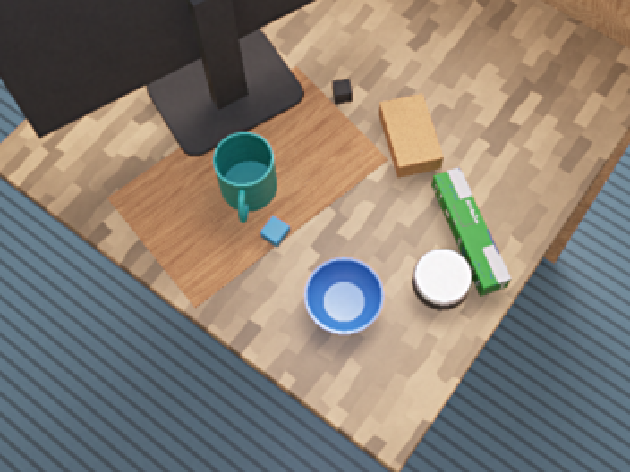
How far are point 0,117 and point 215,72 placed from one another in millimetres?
1391

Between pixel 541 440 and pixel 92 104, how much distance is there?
137.6 centimetres

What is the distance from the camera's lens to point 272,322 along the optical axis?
1259mm

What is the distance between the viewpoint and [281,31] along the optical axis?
1452mm

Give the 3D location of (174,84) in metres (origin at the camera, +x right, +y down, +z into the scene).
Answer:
(-0.228, -0.246, 1.403)

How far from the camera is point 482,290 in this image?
1.24 m

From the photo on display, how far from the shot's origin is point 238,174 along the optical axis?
4.411 feet

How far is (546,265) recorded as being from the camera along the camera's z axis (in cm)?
225.1

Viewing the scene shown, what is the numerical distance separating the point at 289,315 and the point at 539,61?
594 millimetres

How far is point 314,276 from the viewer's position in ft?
4.10

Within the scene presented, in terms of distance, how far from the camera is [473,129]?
1.37 metres

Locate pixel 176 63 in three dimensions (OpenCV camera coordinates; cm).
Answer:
(-20.4, -25.3, 126.4)

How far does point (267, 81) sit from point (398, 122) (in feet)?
0.75

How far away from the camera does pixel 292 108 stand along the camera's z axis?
54.81 inches

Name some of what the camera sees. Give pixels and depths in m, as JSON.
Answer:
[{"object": "can", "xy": [442, 279], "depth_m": 1.240}, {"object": "mug", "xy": [246, 167], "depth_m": 1.349}, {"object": "box", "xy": [471, 231], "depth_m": 1.265}]
